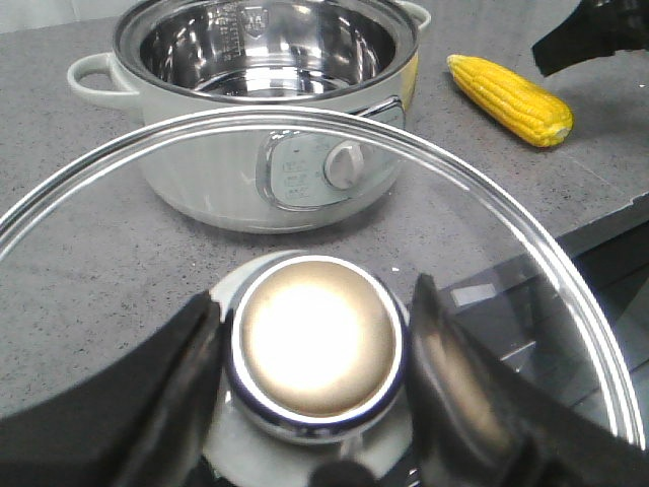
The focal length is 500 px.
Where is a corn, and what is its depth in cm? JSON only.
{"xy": [517, 101], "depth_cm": 51.4}
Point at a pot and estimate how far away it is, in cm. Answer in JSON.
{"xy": [186, 56], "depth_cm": 46.3}
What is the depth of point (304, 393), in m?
0.102
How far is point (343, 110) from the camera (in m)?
0.331
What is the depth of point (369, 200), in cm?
40.4
